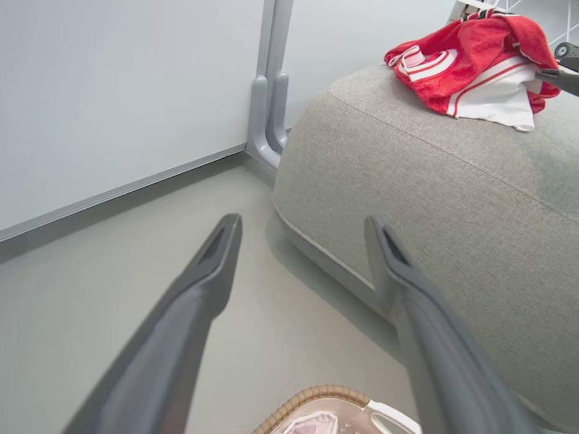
(1) Estimate the distance from the camera to the spot at pixel (390, 118). Report lengths in centimetres. Round it. Answer in JSON.
Solution: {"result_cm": 37}
(2) Depth estimate for the spot at pixel (349, 401), please. Report lengths in centimetres. Round it. Answer in JSON.
Solution: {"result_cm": 31}
(3) Depth of the spot at pixel (136, 285) from the viewer? Report lengths in centimetres. Round it. Answer in JSON.
Solution: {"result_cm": 50}
(4) Please tell me the depth of the spot at pixel (504, 246) as seen from the camera. Report lengths in centimetres. Round it. Answer in JSON.
Solution: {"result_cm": 31}
